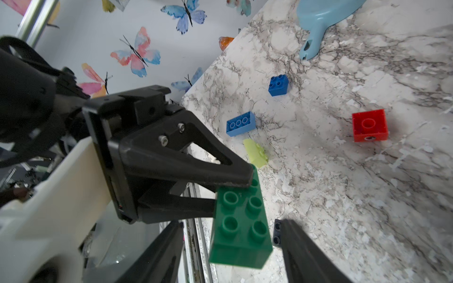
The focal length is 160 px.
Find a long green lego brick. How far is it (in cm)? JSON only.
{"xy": [241, 245], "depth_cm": 8.0}
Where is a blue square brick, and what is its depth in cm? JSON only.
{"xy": [279, 81], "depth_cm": 31.1}
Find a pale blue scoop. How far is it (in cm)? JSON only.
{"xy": [320, 14], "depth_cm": 30.7}
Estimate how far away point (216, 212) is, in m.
0.09
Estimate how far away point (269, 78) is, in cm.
36.6
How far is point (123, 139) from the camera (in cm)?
9.1
